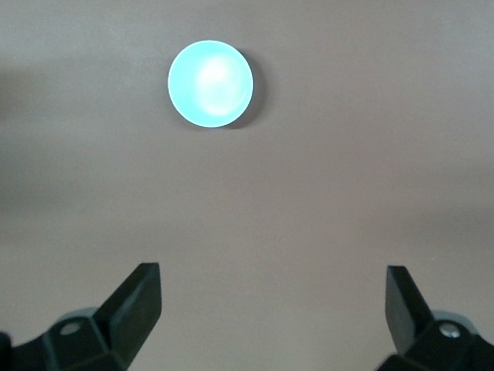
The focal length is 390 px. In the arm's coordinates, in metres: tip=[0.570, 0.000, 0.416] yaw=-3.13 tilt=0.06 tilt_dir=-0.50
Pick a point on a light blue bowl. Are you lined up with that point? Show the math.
Light blue bowl: at (210, 78)
Where the gripper would land: (307, 150)
Gap right in the picture: about -0.141 m
Gap up in the picture: about 0.109 m
Picture right, in the arm's axes = (cos(yaw), sin(yaw)) = (cos(-3.13), sin(-3.13)) = (-1.000, -0.012)
Picture up, in the arm's axes = (-sin(yaw), cos(yaw)) = (0.012, -1.000)
Move = gap right * picture right + gap up * picture up = -0.141 * (-1.000, -0.012) + 0.109 * (0.012, -1.000) = (0.142, -0.107) m
Target = tip + move = (0.570, 0.000) + (0.142, -0.107) = (0.712, -0.107) m
Length of the move = sqrt(0.142^2 + (-0.107)^2) = 0.178 m
Lined up (within 0.02 m)? 0.178 >= 0.02, so no
